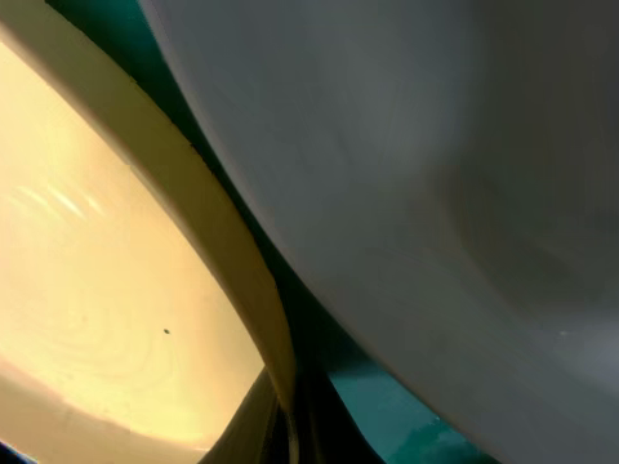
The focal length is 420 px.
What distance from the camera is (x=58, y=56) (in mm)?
60

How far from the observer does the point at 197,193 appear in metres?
0.070

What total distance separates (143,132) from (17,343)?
0.133 m

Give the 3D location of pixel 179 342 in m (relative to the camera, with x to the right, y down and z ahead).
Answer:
(-0.035, 0.029, 0.110)

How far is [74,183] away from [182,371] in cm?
6.0

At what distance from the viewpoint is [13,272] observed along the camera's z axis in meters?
0.123

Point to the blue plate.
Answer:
[464, 193]

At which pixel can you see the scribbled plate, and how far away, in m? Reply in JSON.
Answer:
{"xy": [52, 297], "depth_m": 0.124}

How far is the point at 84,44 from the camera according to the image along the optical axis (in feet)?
0.217

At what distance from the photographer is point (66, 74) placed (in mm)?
60

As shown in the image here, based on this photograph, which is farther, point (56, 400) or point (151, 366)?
point (56, 400)

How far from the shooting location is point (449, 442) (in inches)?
3.70

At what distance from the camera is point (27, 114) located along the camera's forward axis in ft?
0.274

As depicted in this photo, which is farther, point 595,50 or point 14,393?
point 14,393

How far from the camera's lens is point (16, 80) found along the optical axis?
78mm

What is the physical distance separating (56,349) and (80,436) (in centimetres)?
4.6

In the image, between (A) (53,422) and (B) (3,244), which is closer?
(B) (3,244)

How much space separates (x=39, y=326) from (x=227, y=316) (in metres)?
0.085

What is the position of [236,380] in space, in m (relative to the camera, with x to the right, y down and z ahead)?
(-0.019, 0.039, 0.109)
